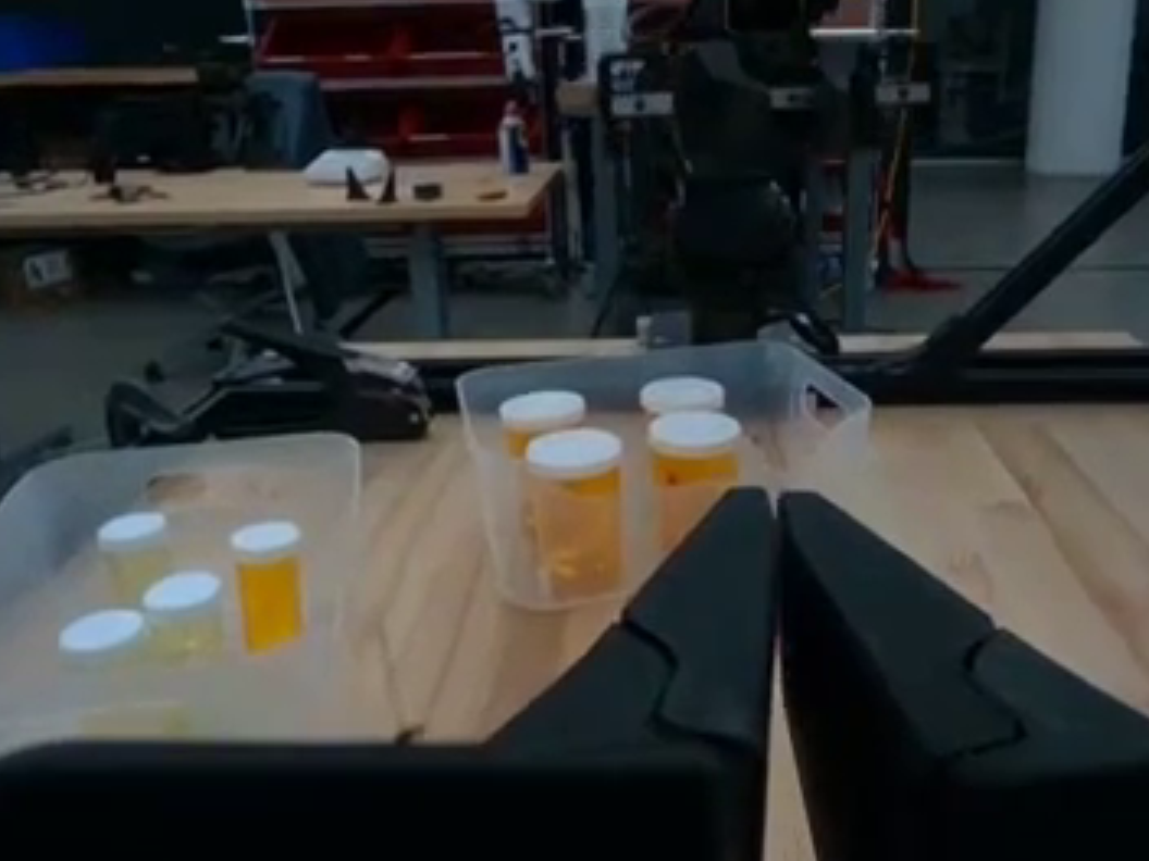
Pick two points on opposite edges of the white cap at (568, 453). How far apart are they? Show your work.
Physical span ≈ 4.5 cm
Endpoints: (527, 453), (621, 453)
Span in the image = 621 - 527 = 94 px
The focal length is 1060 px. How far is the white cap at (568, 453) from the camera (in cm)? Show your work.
Depth = focal length × physical span / span in the image = 1060 × 4.5 / 94 = 50.7 cm
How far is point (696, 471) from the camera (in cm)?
51.8
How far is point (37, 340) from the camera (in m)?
3.616
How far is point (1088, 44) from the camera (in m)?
5.279
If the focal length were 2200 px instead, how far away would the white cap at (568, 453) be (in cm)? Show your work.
Depth = focal length × physical span / span in the image = 2200 × 4.5 / 94 = 105.3 cm
